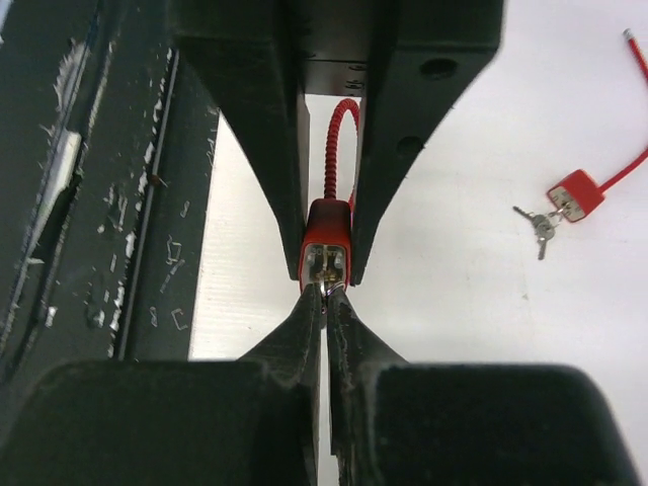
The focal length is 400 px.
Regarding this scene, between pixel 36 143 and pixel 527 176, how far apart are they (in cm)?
37.4

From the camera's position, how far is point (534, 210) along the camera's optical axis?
325 millimetres

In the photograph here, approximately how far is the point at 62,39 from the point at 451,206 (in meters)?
0.323

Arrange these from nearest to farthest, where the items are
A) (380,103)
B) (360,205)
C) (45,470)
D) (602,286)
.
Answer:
1. (45,470)
2. (380,103)
3. (360,205)
4. (602,286)

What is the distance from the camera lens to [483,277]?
29.6 cm

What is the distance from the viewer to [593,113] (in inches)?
14.79

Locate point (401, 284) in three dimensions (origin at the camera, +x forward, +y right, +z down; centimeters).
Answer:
(28.3, 5.3, 2.6)

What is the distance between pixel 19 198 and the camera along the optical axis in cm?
25.1

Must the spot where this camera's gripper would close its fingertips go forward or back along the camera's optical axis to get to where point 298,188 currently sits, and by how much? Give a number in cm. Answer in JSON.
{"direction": "back", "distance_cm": 2.0}

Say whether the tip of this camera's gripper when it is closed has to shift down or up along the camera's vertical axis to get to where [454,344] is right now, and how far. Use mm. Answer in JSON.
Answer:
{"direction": "down", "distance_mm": 49}

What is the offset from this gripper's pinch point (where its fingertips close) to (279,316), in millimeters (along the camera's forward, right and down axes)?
(111, -30, 26)

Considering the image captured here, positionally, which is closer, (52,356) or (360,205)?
(360,205)

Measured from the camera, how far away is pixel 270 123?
0.105m

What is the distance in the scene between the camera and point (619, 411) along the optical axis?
0.913ft

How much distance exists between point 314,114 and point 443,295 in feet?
0.568

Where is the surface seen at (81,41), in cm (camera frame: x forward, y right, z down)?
(29.9, -18.8, -15.8)

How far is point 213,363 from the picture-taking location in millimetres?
35

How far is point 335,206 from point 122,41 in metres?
0.264

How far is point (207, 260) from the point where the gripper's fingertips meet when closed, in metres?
0.140

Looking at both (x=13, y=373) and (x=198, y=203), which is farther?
(x=198, y=203)

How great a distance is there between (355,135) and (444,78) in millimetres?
242

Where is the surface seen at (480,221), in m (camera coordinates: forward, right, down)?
(0.312, 0.121, -0.021)

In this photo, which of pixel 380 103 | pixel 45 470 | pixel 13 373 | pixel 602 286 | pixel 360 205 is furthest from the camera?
pixel 602 286

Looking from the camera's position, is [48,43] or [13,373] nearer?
[13,373]

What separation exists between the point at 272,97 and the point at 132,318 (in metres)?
0.217

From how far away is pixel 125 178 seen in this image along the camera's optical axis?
272 mm

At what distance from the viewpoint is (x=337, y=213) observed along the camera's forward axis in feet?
0.526
